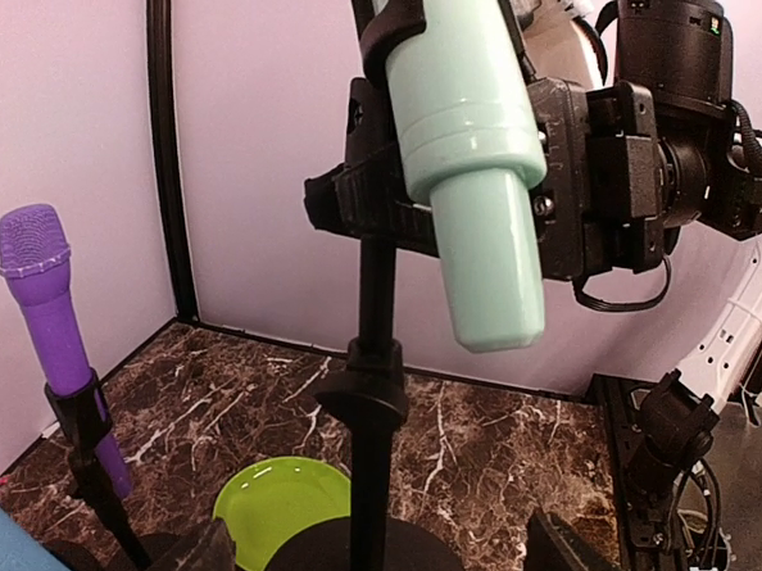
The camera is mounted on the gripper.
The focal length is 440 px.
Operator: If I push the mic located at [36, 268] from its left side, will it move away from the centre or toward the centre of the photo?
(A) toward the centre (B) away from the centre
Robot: (A) toward the centre
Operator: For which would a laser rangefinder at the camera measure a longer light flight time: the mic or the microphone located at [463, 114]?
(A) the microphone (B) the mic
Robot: (B) the mic
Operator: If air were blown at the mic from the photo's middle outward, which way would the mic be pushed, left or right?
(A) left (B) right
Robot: (A) left
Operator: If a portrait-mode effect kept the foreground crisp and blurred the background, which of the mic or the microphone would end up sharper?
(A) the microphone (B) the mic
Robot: (A) the microphone
